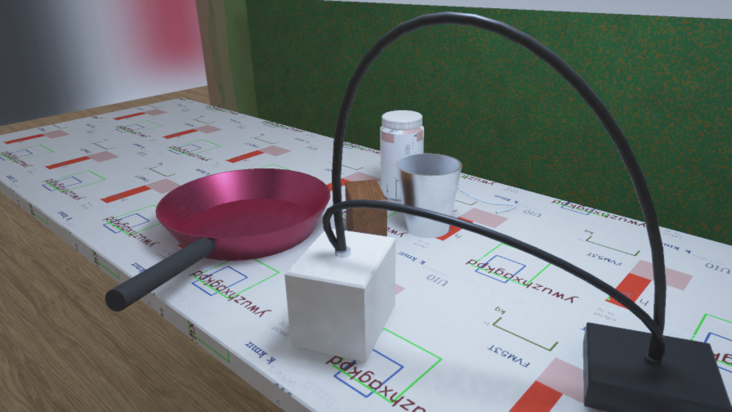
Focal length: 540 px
Of the jar at x=397, y=145 and the cup at x=428, y=190, which lies nearer to the camera?
The cup.
Camera-to-block at x=365, y=216 range?
69.6 cm.
For the surface at x=44, y=244 and the surface at x=399, y=233, whose distance to the camera is larger?
The surface at x=44, y=244.
What distance separates the jar at x=397, y=145 from the cup at x=428, y=190?
13.5 cm.
Camera-to-pan at x=229, y=216 range?
80.7 cm.
